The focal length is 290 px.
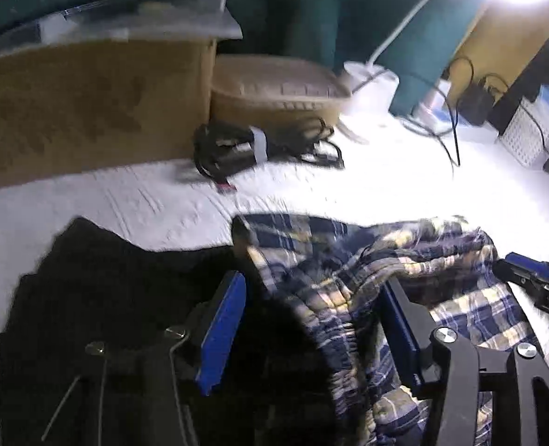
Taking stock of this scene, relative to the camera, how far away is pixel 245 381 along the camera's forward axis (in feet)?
0.457

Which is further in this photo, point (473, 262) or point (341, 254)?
point (473, 262)

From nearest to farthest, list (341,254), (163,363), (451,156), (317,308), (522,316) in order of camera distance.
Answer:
(163,363), (317,308), (341,254), (522,316), (451,156)

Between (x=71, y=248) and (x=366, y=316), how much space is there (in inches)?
6.86

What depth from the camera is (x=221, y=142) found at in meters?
0.244

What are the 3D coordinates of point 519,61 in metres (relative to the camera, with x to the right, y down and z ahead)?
(0.421, -0.282, 0.302)

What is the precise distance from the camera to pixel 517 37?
0.263m

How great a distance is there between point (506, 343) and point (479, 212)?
18.3 centimetres

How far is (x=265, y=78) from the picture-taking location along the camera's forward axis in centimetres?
27.7

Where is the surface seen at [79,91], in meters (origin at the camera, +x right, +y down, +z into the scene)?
(-0.153, -0.095, 0.165)

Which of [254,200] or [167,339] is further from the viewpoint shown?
[254,200]

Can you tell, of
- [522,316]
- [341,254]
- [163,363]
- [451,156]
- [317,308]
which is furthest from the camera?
[451,156]

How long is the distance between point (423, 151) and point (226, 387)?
0.368 metres

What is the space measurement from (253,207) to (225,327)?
15.4cm

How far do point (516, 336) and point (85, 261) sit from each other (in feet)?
1.076

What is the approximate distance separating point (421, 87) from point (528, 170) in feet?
0.985

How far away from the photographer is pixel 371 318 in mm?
111

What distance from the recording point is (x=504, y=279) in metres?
0.200

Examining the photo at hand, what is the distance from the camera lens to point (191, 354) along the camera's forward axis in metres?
0.075

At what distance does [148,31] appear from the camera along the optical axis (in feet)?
0.468

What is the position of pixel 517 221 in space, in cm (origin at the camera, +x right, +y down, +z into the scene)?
(32.9, 0.3, 29.0)

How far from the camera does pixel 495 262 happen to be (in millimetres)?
208
